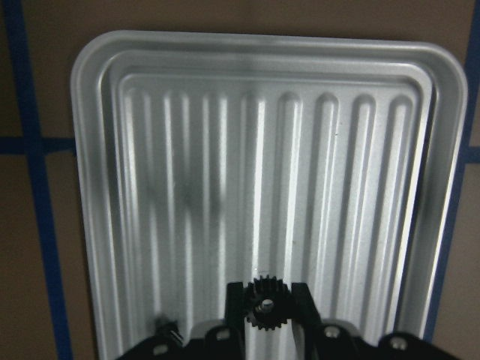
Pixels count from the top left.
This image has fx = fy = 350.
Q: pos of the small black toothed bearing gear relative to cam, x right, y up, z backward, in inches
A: 0.4, -2.0, -5.5
